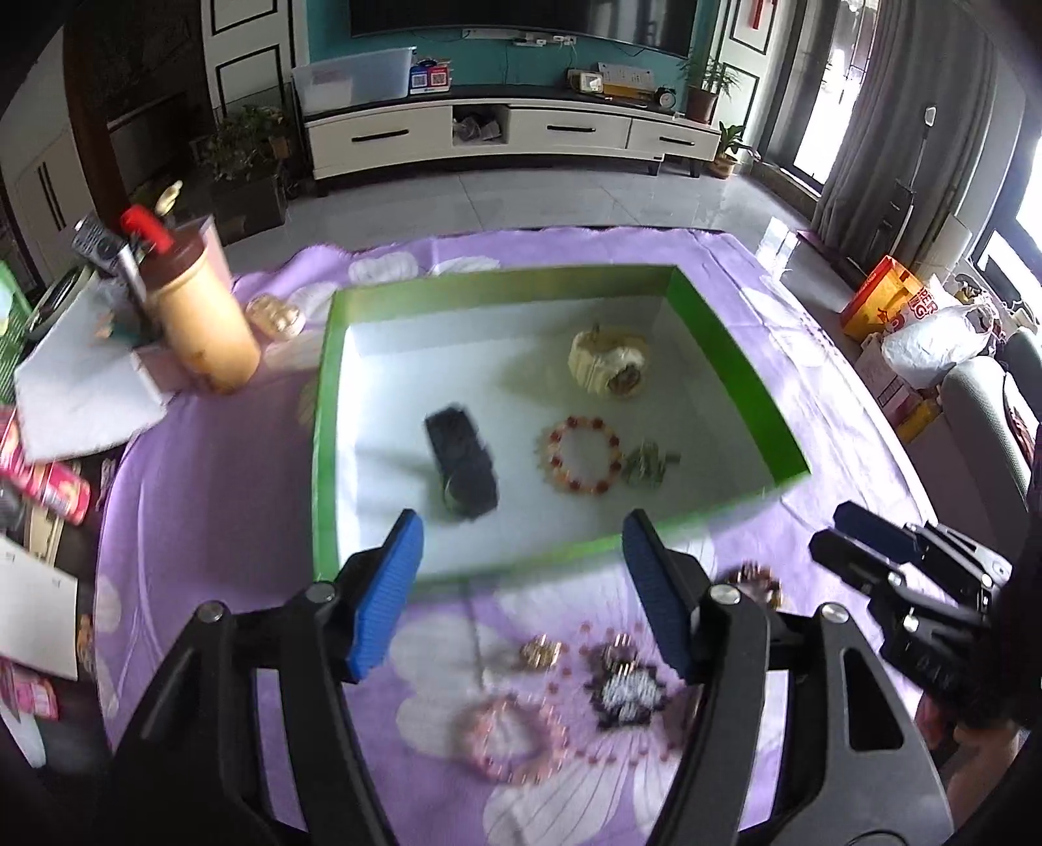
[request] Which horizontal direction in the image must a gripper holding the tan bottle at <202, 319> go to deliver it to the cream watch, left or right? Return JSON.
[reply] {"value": "right"}
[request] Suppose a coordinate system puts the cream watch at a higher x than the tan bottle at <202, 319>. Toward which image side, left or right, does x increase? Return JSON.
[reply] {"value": "right"}
